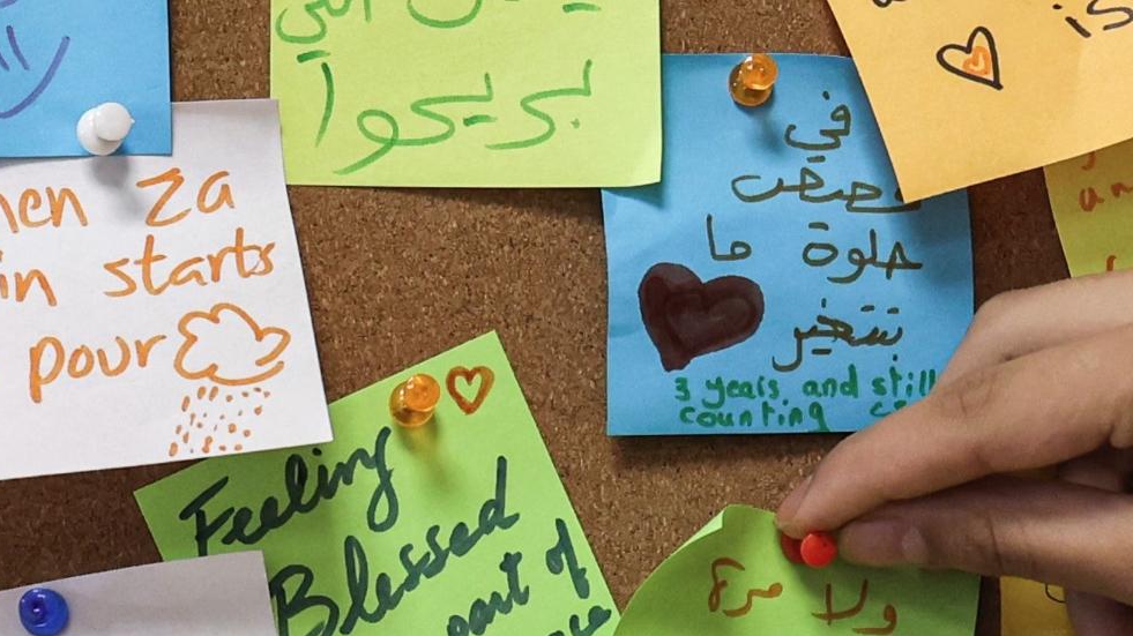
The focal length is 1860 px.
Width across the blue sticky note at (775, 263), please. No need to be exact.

7 cm

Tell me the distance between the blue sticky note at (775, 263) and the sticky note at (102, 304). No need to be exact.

13 cm

